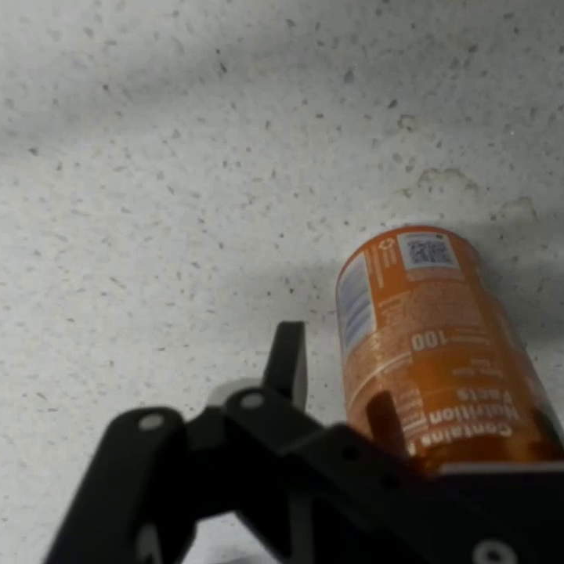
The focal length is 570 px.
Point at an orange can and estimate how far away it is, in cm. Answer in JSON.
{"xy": [442, 386], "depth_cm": 13.7}
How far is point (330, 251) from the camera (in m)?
0.200
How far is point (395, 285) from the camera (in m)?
0.171
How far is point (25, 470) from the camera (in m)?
0.255
